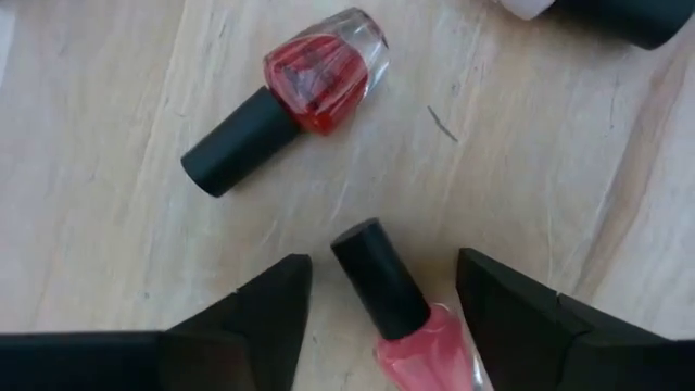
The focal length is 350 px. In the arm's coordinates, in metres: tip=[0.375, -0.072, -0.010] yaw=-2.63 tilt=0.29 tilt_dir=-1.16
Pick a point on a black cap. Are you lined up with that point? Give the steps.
Black cap: pixel (379, 276)
Going straight down, the gripper lands at: (382, 260)
Error right in the picture ≈ -0.003 m
Error up in the picture ≈ -0.002 m
Picture right, in the arm's axes = (cos(yaw), sin(yaw)) = (cos(-2.63), sin(-2.63)) = (-0.872, -0.490)
Picture up, in the arm's axes = (-sin(yaw), cos(yaw)) = (0.490, -0.872)
Move = error right × picture right + error up × picture up = -0.003 × (-0.872, -0.490) + (-0.002) × (0.490, -0.872) = (0.002, 0.003) m
New position = tip + move = (0.375, -0.072) + (0.002, 0.003) = (0.377, -0.069) m
Distance to move = √(0.002² + 0.003²) = 0.004 m
Lined up (within 0.02 m)? 0.004 < 0.02, so yes
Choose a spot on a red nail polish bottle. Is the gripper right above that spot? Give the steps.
Red nail polish bottle: pixel (310, 87)
Going straight down, the gripper lands at: (382, 260)
Error right in the picture ≈ -0.022 m
Error up in the picture ≈ 0.049 m
Picture right, in the arm's axes = (cos(yaw), sin(yaw)) = (cos(-2.63), sin(-2.63)) = (-0.872, -0.490)
Picture up, in the arm's axes = (-sin(yaw), cos(yaw)) = (0.490, -0.872)
Move = error right × picture right + error up × picture up = -0.022 × (-0.872, -0.490) + 0.049 × (0.490, -0.872) = (0.043, -0.032) m
New position = tip + move = (0.375, -0.072) + (0.043, -0.032) = (0.418, -0.104) m
Distance to move = √(0.043² + (-0.032)²) = 0.054 m
Lined up (within 0.02 m)? 0.054 ≥ 0.02, so no
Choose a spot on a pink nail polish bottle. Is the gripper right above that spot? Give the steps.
Pink nail polish bottle: pixel (424, 353)
Going straight down, the gripper lands at: (382, 260)
Error right in the picture ≈ 0.010 m
Error up in the picture ≈ -0.024 m
Picture right, in the arm's axes = (cos(yaw), sin(yaw)) = (cos(-2.63), sin(-2.63)) = (-0.872, -0.490)
Picture up, in the arm's axes = (-sin(yaw), cos(yaw)) = (0.490, -0.872)
Move = error right × picture right + error up × picture up = 0.010 × (-0.872, -0.490) + (-0.024) × (0.490, -0.872) = (-0.020, 0.016) m
New position = tip + move = (0.375, -0.072) + (-0.020, 0.016) = (0.355, -0.056) m
Distance to move = √((-0.020)² + 0.016²) = 0.026 m
Lined up (within 0.02 m)? 0.026 ≥ 0.02, so no
